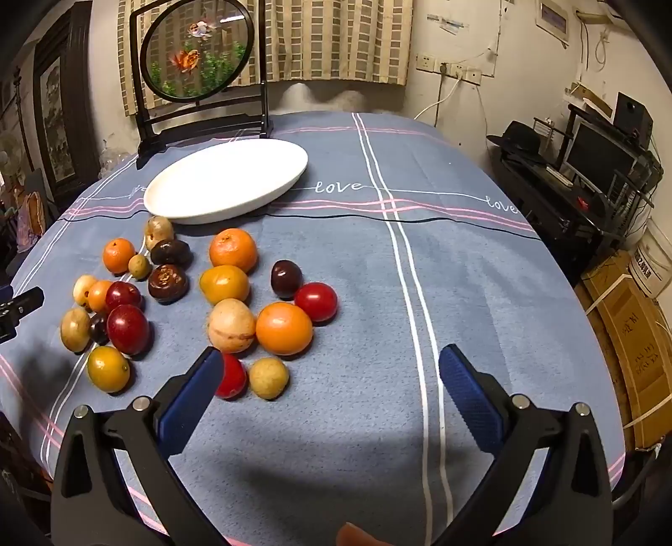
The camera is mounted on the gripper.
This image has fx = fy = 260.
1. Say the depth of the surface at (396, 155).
~42.0 centimeters.
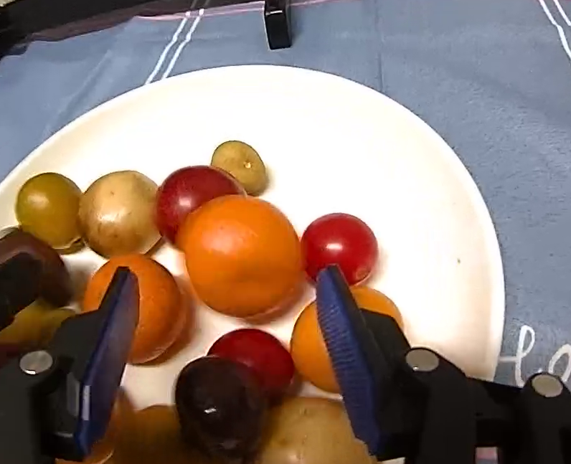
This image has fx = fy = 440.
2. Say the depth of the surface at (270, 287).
~15.6 centimeters.
